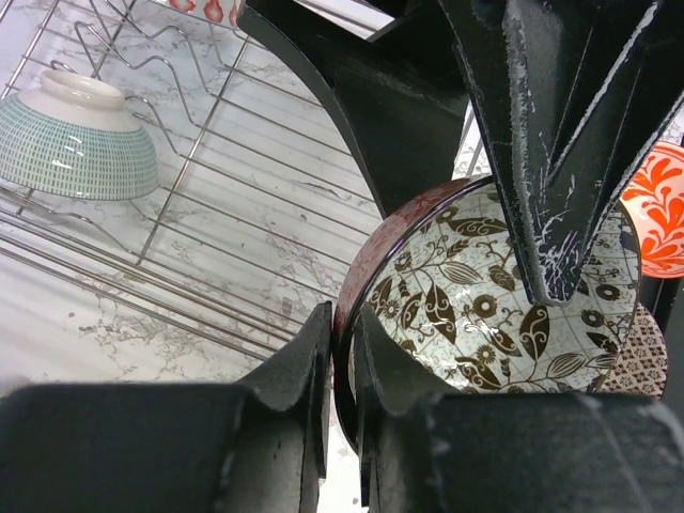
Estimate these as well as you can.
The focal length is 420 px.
For a robot that picked up the rack at (214, 203), which way would it carry it to reach the pale blue-green patterned bowl at (70, 139), left or right in the frame? left
Moving the rack at (214, 203) so it sits at the pale blue-green patterned bowl at (70, 139): farther from the camera, or closer to the camera? closer
